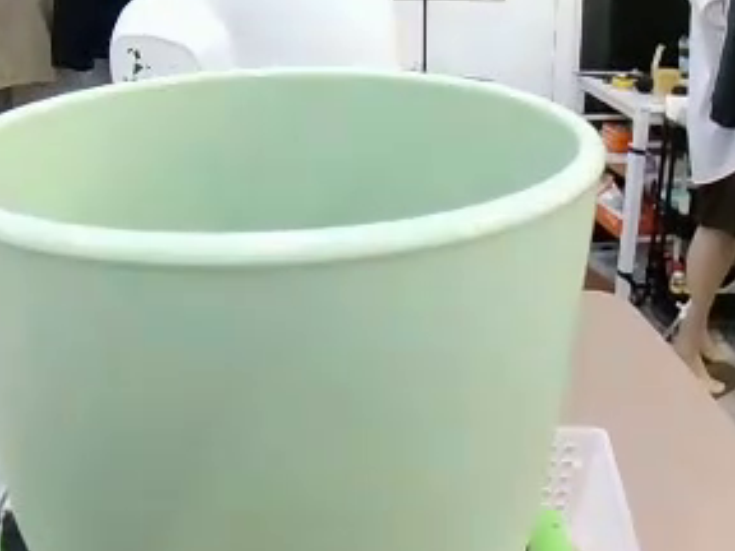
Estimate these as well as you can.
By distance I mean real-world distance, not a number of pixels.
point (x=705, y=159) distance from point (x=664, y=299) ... 33.0 inches.
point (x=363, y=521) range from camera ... 3.3 inches.
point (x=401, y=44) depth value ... 161.7 inches.
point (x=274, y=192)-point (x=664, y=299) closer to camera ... Point (x=274, y=192).
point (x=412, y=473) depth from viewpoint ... 3.3 inches.
